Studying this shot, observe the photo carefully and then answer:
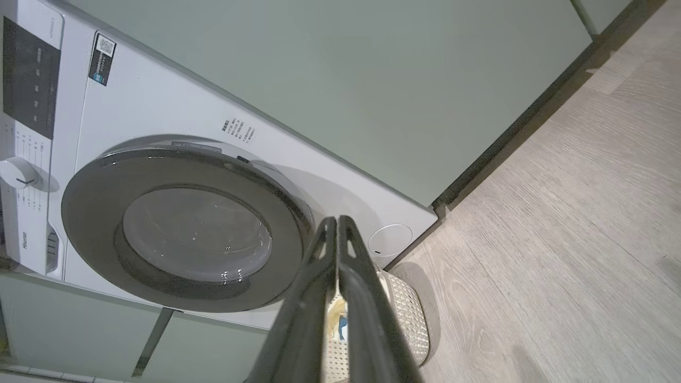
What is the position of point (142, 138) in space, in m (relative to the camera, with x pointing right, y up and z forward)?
(-0.306, 0.079, 0.401)

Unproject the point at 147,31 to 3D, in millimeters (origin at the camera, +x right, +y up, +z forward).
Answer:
(-243, 201, 322)

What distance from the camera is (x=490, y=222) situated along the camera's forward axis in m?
0.519

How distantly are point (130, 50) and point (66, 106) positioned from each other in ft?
0.490

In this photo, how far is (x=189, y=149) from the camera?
0.390 meters

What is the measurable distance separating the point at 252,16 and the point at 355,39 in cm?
13.8

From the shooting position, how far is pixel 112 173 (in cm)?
39.8

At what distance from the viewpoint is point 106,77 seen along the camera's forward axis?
0.349m

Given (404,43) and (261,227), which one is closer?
(404,43)

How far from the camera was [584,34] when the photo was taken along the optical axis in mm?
404

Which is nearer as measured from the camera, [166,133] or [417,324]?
[166,133]

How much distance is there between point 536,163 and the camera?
1.624ft

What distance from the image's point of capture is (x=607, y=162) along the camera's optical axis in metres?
0.397

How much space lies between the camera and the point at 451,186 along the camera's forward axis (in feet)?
1.878

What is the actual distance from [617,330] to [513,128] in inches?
14.24

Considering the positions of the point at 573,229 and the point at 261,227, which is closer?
the point at 573,229

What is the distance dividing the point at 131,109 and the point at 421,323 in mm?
627

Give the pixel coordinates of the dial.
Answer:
(15,172)
